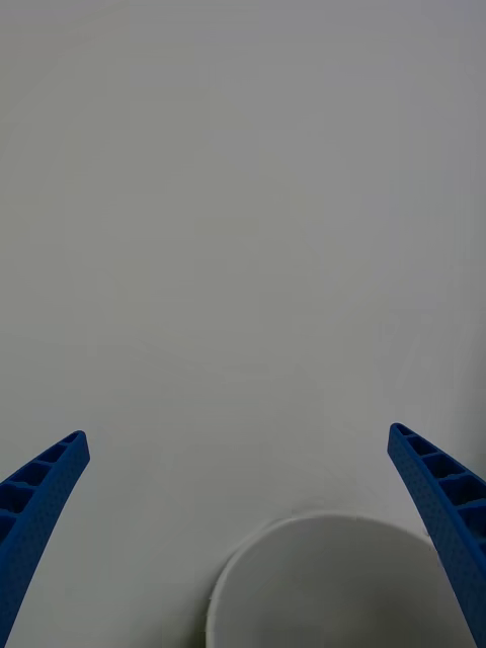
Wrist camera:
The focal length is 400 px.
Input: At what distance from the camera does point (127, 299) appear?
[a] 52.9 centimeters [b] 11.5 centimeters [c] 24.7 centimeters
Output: [c]
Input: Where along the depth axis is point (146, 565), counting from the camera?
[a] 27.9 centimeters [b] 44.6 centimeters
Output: [a]
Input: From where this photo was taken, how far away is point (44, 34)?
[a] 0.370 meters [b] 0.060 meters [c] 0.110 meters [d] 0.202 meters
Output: [d]
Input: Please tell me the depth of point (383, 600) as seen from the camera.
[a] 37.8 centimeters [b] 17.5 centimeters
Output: [a]
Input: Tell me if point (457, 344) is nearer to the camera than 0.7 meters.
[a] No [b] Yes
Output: [b]
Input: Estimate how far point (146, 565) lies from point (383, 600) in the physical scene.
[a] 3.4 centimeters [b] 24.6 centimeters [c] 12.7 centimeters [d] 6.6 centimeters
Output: [b]
